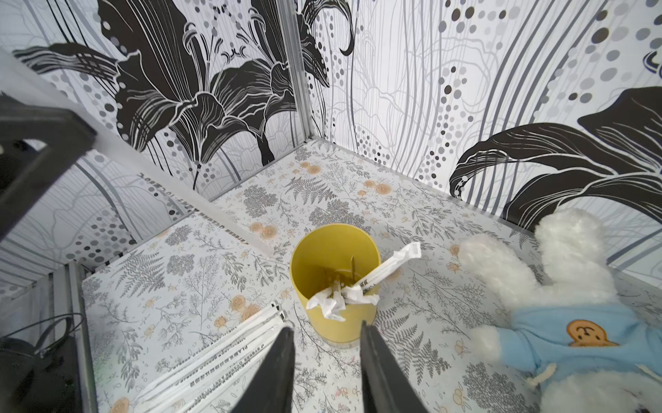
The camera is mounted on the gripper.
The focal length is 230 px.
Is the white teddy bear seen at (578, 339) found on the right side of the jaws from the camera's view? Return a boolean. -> true
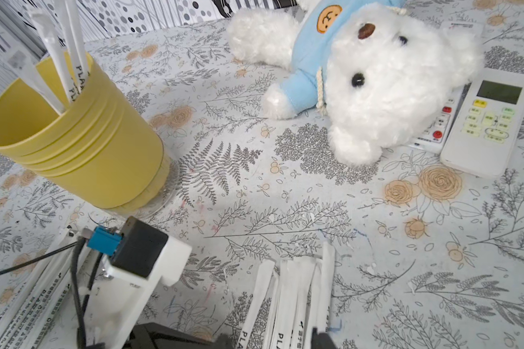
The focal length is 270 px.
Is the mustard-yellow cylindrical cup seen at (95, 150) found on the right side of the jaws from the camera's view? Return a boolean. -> false
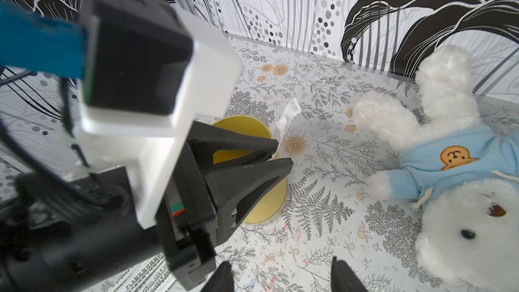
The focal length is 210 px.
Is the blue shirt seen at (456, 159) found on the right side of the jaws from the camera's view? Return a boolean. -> true
